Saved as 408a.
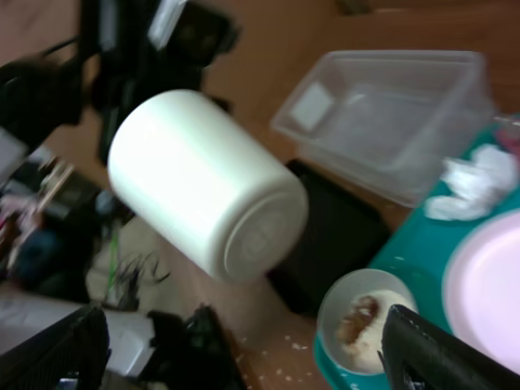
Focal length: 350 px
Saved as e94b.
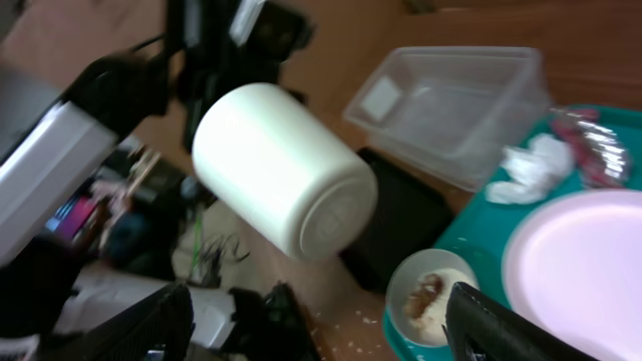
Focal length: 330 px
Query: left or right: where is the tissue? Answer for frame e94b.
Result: right
